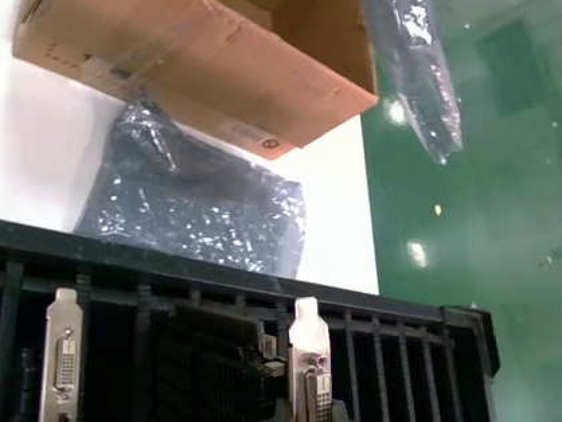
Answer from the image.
pixel (460, 281) rearward offset from pixel (108, 131) (inches): 76.8
pixel (143, 362) observed depth (inches): 12.4
depth reading for pixel (367, 410) (inches): 18.0
